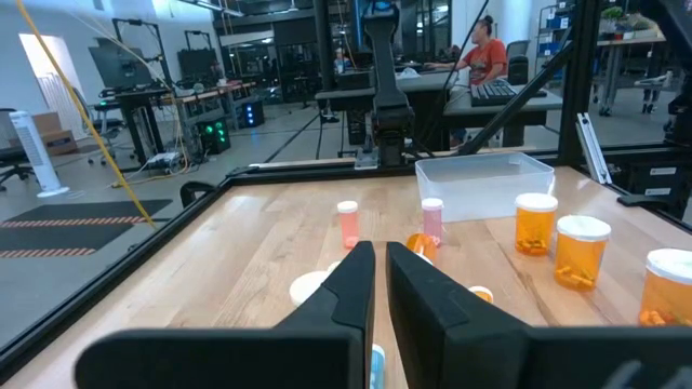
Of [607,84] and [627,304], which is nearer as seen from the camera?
[627,304]

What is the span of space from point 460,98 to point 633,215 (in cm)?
76.3

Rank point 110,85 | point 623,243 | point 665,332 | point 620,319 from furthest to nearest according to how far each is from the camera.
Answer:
point 110,85, point 623,243, point 620,319, point 665,332

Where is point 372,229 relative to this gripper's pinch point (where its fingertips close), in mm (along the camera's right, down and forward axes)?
(25, 28, 415)

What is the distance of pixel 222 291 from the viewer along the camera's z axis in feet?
1.346

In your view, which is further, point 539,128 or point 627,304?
point 539,128

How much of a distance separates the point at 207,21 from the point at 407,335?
18.557 feet

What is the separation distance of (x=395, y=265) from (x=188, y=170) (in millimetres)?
4509

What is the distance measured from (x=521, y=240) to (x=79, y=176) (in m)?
5.443

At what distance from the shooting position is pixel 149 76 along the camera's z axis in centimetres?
410.2

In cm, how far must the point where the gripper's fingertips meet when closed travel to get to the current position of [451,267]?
32.9

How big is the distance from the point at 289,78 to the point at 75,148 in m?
3.133

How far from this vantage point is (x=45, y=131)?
4.465 metres

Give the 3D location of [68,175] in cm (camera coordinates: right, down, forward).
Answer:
(-362.4, -28.9, 447.9)

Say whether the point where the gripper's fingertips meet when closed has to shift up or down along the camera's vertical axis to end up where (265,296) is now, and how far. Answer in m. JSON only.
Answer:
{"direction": "down", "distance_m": 0.092}

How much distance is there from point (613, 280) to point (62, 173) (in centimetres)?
591.7

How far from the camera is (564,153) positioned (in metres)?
0.701

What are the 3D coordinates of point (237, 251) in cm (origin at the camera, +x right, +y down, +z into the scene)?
(-15.9, 7.6, 50.0)

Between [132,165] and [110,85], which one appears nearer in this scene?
[110,85]

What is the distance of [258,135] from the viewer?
5479 millimetres

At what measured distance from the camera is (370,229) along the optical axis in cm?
52.4

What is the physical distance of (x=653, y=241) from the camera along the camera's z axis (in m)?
0.422

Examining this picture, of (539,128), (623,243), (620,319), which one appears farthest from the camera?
(539,128)

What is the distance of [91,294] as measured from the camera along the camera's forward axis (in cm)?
40.2

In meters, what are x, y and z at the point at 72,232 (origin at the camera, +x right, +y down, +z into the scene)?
(-2.198, 0.279, 2.760)

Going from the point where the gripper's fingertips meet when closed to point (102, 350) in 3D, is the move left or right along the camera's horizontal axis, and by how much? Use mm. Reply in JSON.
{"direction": "left", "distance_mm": 36}

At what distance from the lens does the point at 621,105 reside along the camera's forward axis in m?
5.125
